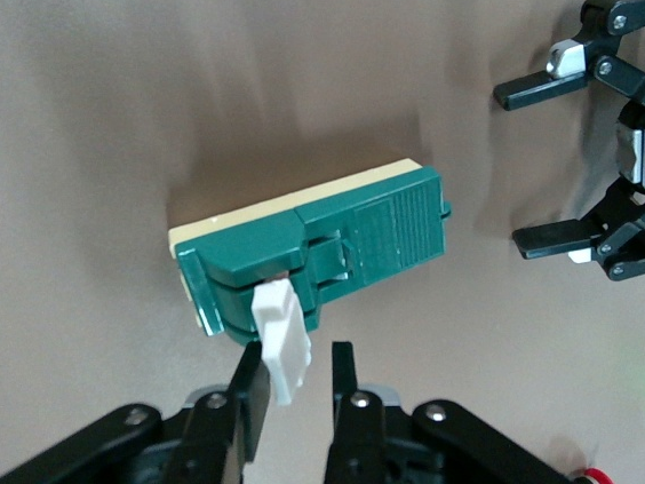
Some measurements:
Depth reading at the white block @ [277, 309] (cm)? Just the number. 15.2
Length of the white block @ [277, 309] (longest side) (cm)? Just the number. 3.9
